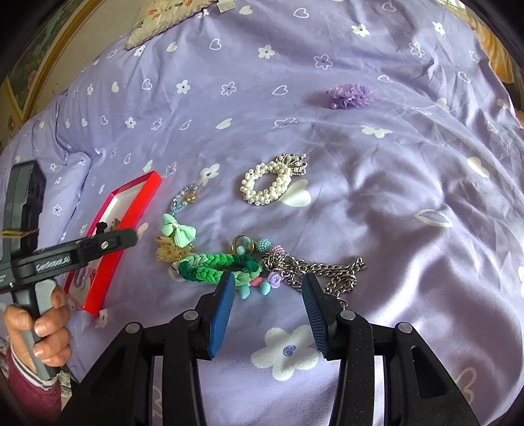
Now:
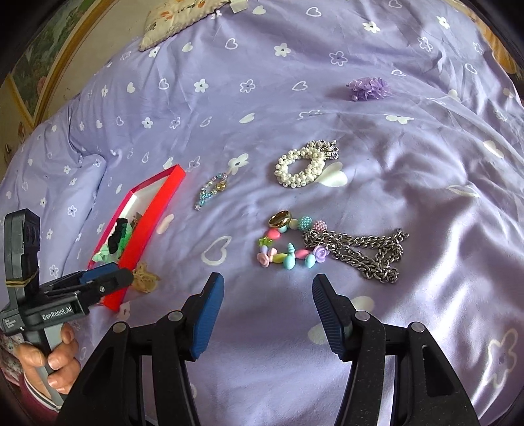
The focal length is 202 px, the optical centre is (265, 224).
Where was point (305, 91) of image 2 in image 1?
[285, 96]
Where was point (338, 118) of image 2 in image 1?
[312, 128]
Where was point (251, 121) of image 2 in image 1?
[227, 127]
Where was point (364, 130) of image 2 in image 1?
[336, 143]
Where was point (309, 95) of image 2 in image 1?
[288, 101]
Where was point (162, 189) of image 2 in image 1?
[139, 195]
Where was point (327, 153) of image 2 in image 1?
[293, 169]
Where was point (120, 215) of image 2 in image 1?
[101, 218]
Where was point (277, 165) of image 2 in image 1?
[243, 181]
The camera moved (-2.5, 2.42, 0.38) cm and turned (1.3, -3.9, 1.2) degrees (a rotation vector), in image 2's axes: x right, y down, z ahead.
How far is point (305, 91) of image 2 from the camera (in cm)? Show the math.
Same point in image 1: (285, 96)
Lens distortion: too large to triangulate
Estimated depth ~ 35.4 cm
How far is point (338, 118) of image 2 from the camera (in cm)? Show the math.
Same point in image 1: (312, 128)
Lens distortion: too large to triangulate
Estimated depth ~ 24.9 cm
